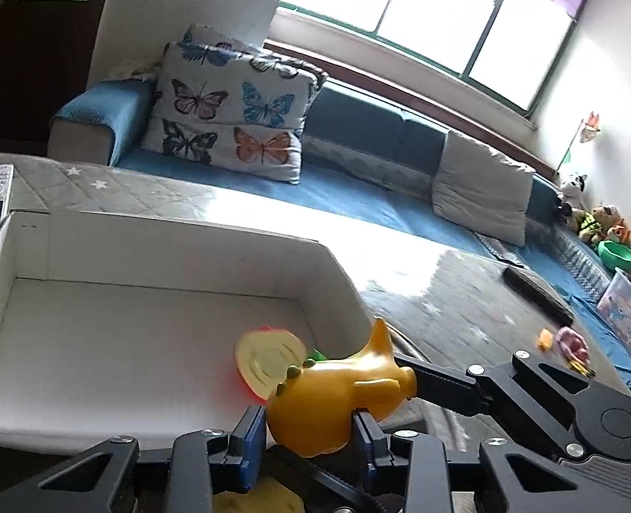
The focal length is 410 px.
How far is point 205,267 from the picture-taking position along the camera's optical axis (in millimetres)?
350

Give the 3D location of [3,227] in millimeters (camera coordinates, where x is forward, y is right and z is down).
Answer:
(230, -219, -29)

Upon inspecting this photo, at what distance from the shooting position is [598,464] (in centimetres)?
10.9

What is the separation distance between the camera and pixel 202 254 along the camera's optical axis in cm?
34.1

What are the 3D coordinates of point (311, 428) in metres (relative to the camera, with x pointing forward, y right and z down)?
(0.141, -0.001, 0.062)

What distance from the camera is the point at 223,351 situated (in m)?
0.314

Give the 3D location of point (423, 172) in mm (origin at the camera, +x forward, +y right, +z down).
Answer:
(2020, 542, -434)

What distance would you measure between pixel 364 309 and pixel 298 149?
4.506ft

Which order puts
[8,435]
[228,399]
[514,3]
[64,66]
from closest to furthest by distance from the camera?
[8,435]
[228,399]
[64,66]
[514,3]

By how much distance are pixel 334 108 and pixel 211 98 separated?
0.600 m

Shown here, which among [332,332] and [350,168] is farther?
[350,168]

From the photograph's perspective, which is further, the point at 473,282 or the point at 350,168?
the point at 350,168

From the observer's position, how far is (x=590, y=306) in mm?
1742

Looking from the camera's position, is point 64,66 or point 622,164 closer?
point 64,66

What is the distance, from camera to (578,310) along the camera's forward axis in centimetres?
164.7

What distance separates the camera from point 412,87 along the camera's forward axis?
2486 millimetres

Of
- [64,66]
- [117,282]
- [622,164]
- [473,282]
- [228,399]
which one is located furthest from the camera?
[622,164]

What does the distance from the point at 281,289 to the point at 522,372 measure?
25.7cm

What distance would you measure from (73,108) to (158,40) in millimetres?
811

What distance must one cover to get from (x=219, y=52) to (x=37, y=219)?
1.411 m

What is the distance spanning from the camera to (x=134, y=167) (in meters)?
1.253

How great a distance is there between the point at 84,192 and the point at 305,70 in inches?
55.11

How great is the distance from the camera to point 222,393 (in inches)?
11.03
